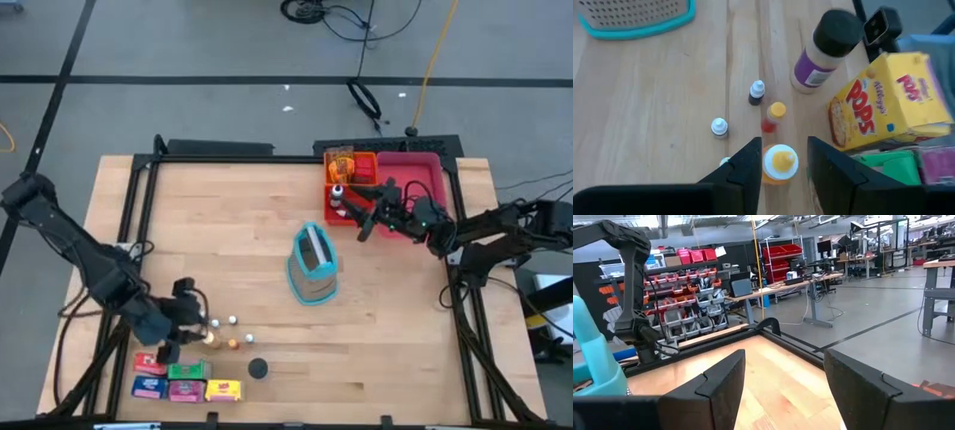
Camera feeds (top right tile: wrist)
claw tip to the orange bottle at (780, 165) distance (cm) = 3.8
